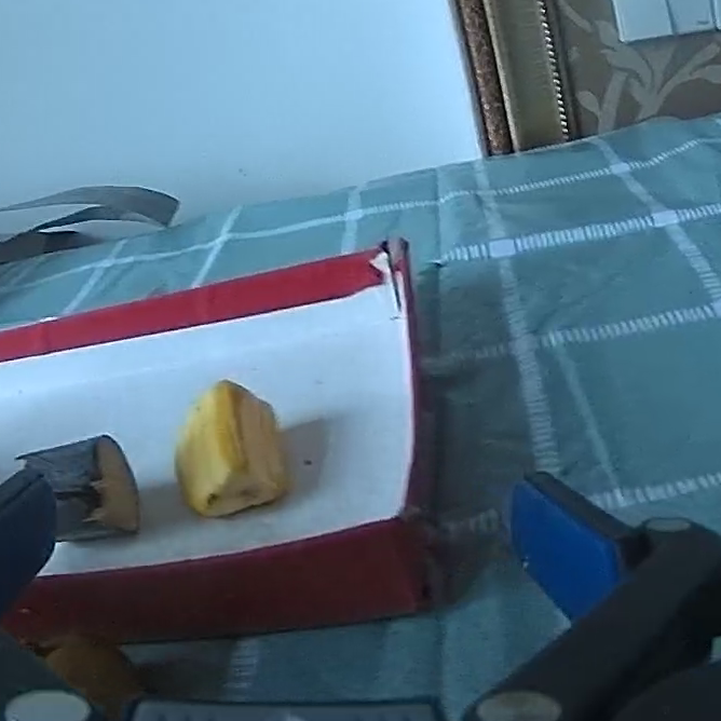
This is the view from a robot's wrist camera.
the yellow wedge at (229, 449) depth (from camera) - 0.264 metres.
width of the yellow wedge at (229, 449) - 0.039 metres.
